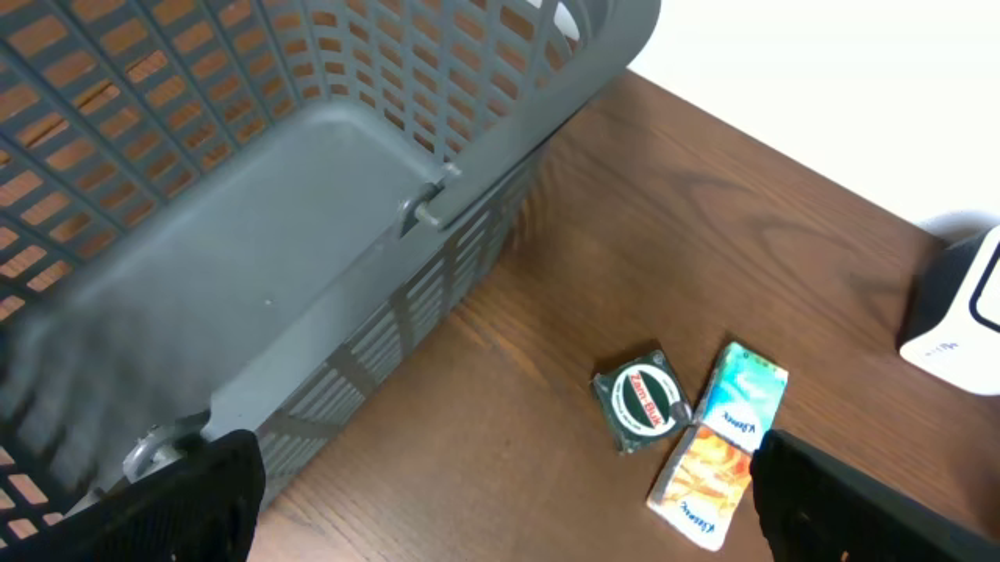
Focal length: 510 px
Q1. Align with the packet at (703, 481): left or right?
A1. Pretty sure it's right.

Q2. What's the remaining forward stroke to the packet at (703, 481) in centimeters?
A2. Something like 20.1 centimetres.

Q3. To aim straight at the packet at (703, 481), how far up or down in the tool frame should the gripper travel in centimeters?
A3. You need 22.6 centimetres down.

